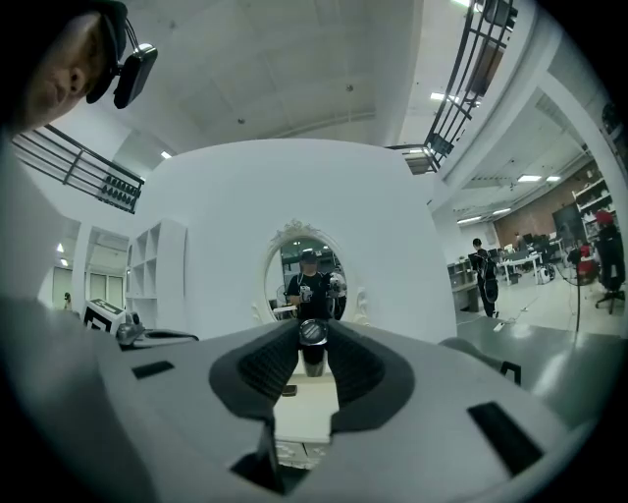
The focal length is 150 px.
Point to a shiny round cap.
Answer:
[312, 340]

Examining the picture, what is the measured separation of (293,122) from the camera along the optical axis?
12.243 feet

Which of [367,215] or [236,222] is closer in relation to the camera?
[367,215]

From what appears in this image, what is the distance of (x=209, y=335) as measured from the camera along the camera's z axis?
847 mm

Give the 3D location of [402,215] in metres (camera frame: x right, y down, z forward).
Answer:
(0.525, -0.194, 0.780)

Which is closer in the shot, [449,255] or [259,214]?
[259,214]

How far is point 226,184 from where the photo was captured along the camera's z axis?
3.635 ft

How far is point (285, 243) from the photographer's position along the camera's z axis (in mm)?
847

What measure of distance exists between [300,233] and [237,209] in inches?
21.78

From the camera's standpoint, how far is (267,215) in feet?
3.01

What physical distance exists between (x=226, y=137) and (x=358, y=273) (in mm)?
5476

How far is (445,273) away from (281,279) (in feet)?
3.17

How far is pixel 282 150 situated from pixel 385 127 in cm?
464.2

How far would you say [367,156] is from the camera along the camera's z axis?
91.3 cm

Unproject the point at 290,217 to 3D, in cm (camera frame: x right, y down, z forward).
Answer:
(-13.4, -18.9, 87.9)

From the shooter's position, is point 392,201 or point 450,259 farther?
point 450,259

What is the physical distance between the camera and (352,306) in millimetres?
697

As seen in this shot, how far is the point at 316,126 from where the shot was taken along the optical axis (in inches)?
153.46
